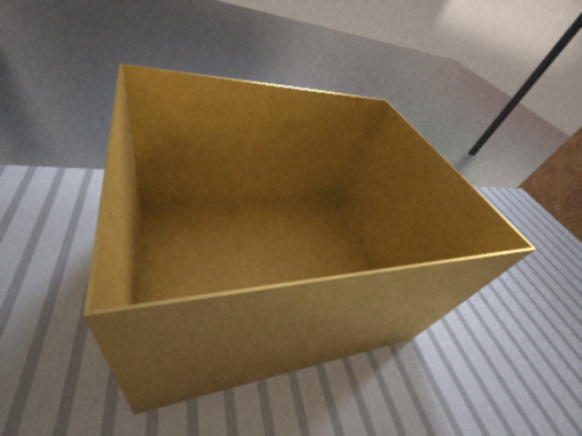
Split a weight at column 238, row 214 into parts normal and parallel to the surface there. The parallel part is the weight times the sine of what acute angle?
0 degrees

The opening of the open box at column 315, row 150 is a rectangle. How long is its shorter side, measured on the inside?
251 mm

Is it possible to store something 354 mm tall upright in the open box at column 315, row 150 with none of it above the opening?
no

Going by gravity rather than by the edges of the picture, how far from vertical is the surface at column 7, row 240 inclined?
90 degrees

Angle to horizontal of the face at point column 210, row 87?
90 degrees

